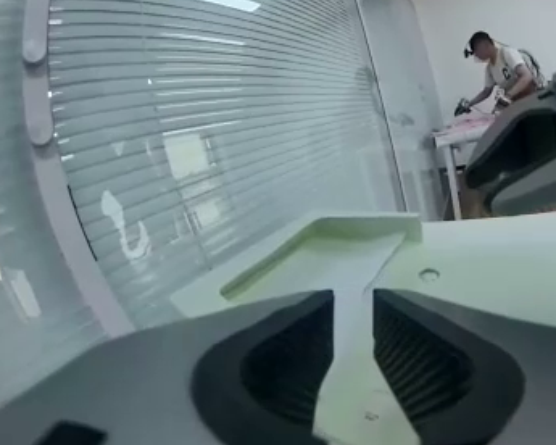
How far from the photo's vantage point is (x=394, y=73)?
3.186ft

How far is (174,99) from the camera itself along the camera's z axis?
13.57 inches

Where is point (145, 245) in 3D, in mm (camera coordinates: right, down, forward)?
(-179, 35, 337)

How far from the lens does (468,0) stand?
130.2 cm

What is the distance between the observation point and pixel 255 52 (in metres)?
0.437

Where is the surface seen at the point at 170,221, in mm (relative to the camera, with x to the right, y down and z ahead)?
(-155, 2, 361)

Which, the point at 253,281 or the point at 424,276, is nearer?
the point at 424,276

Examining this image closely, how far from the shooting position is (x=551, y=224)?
0.236 meters

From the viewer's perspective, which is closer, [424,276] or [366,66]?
[424,276]

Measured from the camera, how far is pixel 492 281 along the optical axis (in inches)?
9.09

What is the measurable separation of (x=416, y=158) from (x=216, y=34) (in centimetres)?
118.9

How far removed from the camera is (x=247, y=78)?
0.432m

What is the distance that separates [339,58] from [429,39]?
222.1 cm

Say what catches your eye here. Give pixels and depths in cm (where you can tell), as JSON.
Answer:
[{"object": "person", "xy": [490, 70]}, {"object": "folder", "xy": [529, 279], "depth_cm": 19.7}]

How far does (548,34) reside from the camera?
92.0 centimetres

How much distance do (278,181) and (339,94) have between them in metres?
0.384

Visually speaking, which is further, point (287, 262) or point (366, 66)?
point (366, 66)

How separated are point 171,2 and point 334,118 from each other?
492mm
